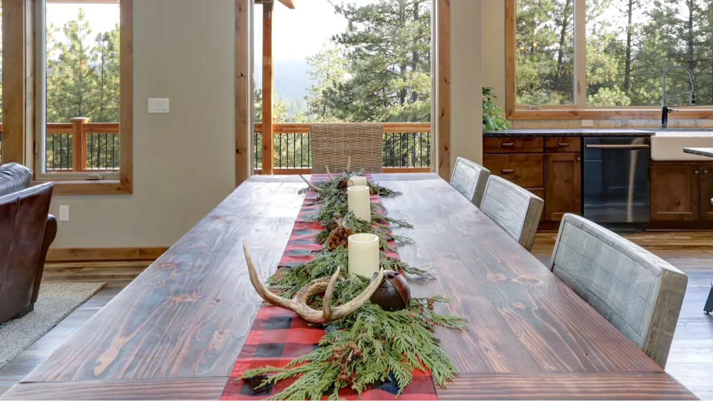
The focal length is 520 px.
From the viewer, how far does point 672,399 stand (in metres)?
0.63

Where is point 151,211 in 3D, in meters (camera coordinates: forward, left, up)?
(3.96, 1.55, -0.08)

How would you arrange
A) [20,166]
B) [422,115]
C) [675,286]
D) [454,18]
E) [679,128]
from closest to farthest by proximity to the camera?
[675,286] < [20,166] < [454,18] < [679,128] < [422,115]

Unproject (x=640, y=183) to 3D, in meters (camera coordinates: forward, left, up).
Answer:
(4.52, -2.45, 0.15)

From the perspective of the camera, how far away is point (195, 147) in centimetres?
394

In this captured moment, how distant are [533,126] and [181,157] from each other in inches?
133

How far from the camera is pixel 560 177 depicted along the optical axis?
457cm

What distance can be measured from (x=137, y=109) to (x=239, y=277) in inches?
125

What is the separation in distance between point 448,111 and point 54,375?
3.66m

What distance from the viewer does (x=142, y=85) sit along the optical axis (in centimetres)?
387

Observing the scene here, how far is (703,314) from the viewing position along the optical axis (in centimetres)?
275

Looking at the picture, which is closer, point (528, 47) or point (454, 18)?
point (454, 18)

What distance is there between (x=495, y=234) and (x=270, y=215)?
77 centimetres

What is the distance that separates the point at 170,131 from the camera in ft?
12.8

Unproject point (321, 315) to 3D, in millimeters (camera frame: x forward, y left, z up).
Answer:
(814, 54, -178)

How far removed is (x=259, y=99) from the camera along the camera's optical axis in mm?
6309

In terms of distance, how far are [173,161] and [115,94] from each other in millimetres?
726

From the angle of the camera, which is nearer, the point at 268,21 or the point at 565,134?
the point at 565,134

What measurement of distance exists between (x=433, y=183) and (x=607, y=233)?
1.55 meters

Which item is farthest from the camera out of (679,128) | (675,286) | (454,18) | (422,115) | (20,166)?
(422,115)

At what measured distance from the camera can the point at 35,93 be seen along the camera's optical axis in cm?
396

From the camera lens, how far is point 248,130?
3.98 meters

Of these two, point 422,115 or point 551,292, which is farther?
point 422,115
